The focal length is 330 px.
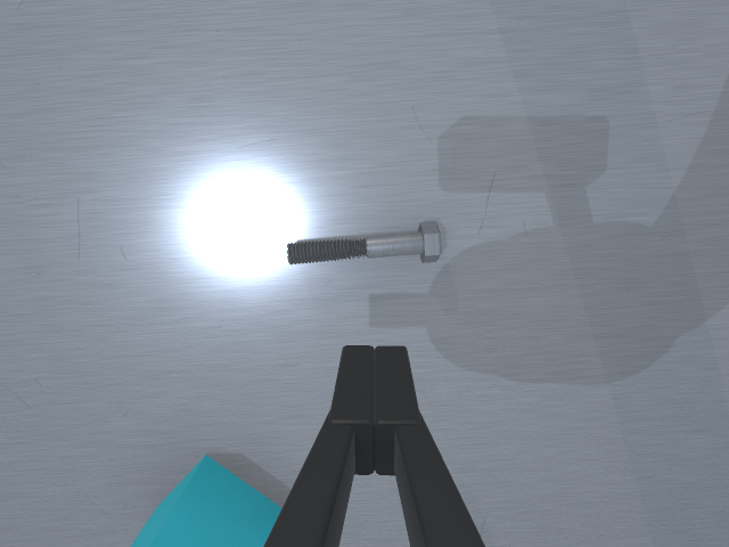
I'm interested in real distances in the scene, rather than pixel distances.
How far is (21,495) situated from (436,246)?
0.260 metres

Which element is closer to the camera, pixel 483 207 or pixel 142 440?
pixel 483 207

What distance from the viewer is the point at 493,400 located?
17.1 cm

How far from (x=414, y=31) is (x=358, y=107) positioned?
0.036 m

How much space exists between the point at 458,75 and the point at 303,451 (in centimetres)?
19.5

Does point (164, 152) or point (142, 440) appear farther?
point (142, 440)

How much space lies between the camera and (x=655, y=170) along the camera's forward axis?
14.6 cm

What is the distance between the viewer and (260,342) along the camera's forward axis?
0.535 feet

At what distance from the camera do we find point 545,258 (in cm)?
15.4

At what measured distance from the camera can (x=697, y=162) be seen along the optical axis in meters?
0.145

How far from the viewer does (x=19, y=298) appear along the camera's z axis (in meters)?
0.157

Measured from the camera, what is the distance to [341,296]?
15.8 cm

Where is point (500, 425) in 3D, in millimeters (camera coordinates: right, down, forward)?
(72, 80, 174)

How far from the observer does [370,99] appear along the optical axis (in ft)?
0.457

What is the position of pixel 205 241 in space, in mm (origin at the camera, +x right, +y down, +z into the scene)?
(-73, -15, 152)

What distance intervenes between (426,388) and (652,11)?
18.7 cm

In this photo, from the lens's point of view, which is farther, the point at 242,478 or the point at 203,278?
the point at 242,478
